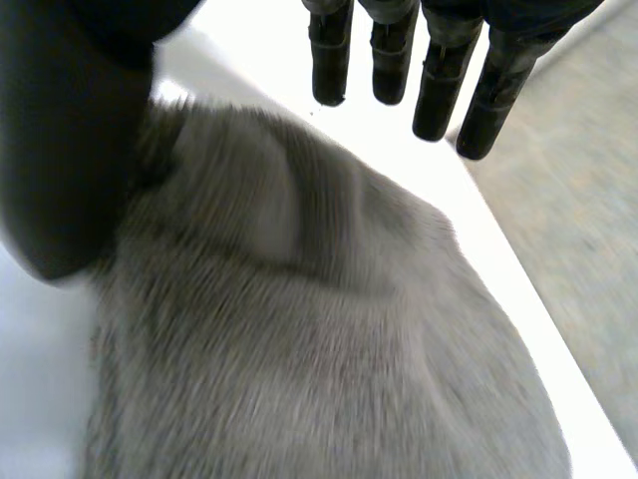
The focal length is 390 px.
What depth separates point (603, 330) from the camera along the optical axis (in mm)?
552

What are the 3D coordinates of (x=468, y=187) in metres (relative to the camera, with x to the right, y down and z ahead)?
(0.284, -0.092, 0.731)

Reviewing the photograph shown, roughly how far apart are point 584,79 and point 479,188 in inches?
9.97

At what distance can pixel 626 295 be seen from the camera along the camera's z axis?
1.790 feet

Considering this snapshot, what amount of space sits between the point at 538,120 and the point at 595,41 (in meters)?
0.159

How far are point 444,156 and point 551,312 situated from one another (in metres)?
0.326

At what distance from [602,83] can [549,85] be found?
9.1 cm

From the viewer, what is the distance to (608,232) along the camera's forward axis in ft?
1.926

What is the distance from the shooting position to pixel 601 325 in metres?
0.556

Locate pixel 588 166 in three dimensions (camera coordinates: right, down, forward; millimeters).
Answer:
(448, -115, 638)

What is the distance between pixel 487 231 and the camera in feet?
2.127

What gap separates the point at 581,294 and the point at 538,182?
0.213 meters

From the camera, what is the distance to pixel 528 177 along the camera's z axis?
0.711m

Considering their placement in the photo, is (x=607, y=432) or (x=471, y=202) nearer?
(x=607, y=432)

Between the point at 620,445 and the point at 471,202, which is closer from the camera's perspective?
the point at 620,445

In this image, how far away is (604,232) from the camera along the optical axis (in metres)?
0.591

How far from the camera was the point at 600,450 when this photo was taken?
1.432ft

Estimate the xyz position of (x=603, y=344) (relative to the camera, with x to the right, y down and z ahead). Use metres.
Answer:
(0.405, 0.153, 0.547)

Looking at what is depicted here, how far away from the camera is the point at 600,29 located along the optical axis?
0.699 metres

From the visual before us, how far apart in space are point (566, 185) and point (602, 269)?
0.514 ft
